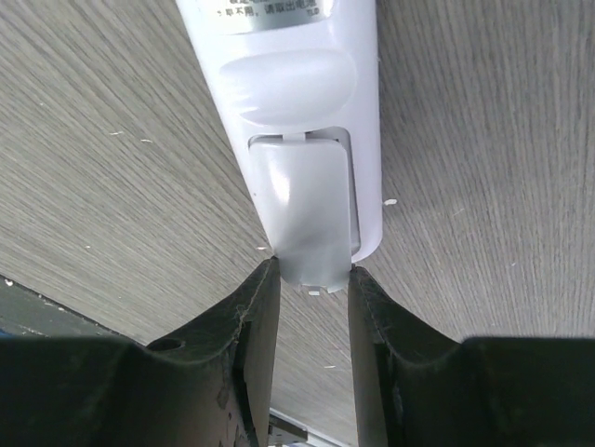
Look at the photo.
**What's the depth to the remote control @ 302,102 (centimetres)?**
10 centimetres.

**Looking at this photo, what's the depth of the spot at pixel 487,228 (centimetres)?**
17 centimetres.

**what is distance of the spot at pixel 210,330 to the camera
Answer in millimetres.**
83 millimetres.

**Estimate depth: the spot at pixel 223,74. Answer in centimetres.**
10 centimetres.

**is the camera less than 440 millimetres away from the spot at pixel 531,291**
Yes.

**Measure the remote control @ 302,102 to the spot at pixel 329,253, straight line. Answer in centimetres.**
5 centimetres.

